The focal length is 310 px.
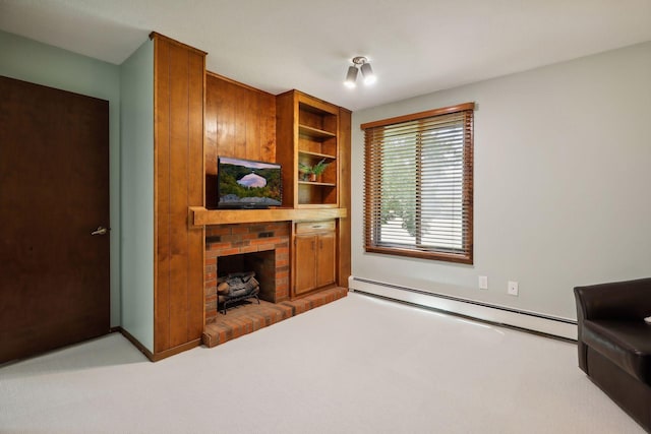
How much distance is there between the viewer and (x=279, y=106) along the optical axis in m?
3.67

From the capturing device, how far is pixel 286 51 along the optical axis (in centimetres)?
261

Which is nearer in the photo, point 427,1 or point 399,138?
point 427,1

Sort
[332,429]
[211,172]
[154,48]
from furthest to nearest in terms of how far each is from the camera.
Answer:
[211,172] → [154,48] → [332,429]

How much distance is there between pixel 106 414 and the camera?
1770 mm

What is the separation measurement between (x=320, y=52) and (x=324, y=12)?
54cm

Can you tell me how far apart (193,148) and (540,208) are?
3.11m

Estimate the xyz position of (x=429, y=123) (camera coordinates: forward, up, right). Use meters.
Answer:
(3.56, 1.06, 1.18)

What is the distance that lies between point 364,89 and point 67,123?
109 inches

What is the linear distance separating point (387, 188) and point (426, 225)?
0.69 meters

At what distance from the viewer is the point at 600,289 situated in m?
2.09

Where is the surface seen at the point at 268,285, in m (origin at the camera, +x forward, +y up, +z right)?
(3.56, -0.77, -0.65)

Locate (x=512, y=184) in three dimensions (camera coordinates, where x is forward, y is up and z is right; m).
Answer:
(3.05, 0.32, 1.81)

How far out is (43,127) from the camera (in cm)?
244

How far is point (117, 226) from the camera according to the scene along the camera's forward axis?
9.45ft

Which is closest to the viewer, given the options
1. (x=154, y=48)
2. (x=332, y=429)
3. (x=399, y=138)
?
(x=332, y=429)

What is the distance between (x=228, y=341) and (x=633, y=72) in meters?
3.96

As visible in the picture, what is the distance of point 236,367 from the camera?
2.29 meters

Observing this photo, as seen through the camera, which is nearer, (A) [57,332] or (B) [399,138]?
(A) [57,332]

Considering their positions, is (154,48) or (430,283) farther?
(430,283)

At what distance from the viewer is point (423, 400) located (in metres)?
1.90

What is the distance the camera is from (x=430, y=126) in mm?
3555

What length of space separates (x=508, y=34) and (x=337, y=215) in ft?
8.18
